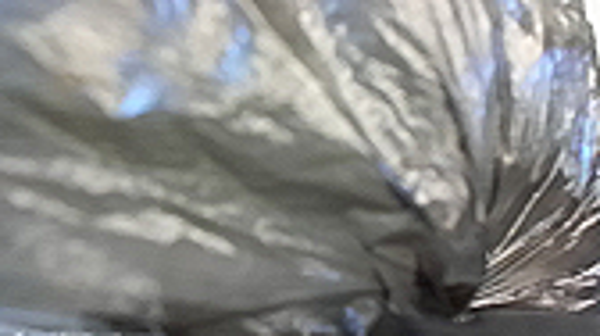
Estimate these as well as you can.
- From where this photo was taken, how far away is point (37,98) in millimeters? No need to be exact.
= 83
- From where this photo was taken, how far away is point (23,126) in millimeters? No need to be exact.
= 75
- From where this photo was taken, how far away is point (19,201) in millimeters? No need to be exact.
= 69
